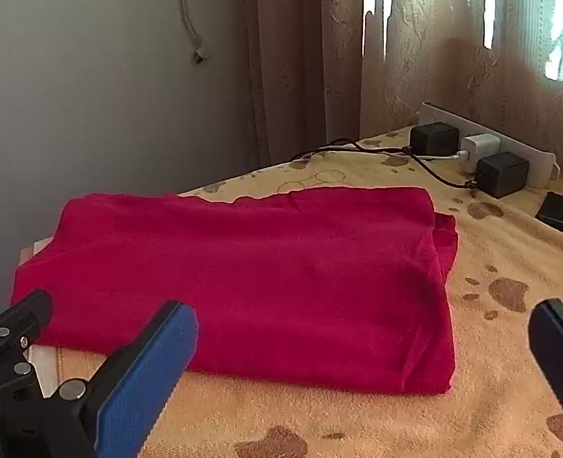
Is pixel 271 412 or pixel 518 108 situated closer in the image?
pixel 271 412

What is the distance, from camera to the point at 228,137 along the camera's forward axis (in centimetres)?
116.4

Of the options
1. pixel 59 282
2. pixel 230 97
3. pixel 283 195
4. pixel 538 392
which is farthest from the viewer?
pixel 230 97

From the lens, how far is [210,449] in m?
0.222

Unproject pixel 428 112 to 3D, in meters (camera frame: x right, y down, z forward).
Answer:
(0.231, -0.184, 0.582)

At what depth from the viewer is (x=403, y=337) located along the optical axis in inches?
10.08

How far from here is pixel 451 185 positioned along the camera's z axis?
0.440 m

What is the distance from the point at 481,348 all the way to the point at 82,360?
31.0 centimetres

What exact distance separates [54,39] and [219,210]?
2.694 ft

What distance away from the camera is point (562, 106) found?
1.364ft

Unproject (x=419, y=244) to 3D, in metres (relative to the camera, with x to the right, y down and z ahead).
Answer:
(0.117, 0.015, 0.328)

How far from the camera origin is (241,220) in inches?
16.33

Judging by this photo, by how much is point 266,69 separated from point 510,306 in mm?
834

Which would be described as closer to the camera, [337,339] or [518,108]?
[337,339]

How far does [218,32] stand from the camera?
3.250 ft

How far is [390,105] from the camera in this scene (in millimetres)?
656

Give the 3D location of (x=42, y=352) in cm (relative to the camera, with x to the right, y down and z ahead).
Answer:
(-21.5, 11.1, 29.4)

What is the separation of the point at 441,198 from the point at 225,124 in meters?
0.825

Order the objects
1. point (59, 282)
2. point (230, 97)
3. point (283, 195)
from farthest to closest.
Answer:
point (230, 97)
point (283, 195)
point (59, 282)

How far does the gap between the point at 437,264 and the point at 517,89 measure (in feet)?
1.226

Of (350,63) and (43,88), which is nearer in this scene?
(350,63)

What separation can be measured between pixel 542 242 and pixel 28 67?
1.163 meters

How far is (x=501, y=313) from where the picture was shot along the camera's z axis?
0.932 feet
